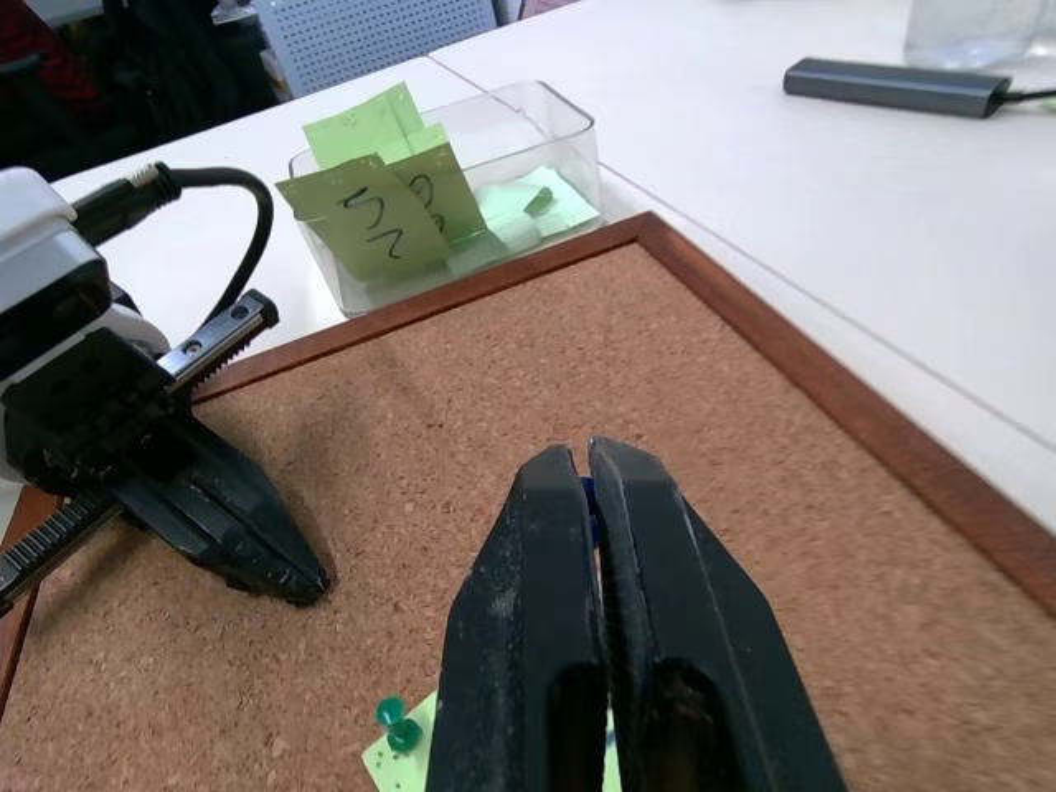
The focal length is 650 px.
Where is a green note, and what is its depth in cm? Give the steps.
Pixel: (357, 207)
Edge pixels: (322, 171), (418, 270)
Size in the image = √((418 - 322)² + (270 - 171)²) = 138 px
True size ≈ 6.6 cm
Depth = focal length · true size / size in the image = 650 · 6.6 / 138 = 31.1 cm
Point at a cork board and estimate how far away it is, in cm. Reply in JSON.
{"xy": [162, 680], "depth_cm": 17.9}
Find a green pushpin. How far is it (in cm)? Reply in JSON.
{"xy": [405, 733], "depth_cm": 15.1}
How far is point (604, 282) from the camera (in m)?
0.278
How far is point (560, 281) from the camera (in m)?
0.286
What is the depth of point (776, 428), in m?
0.203
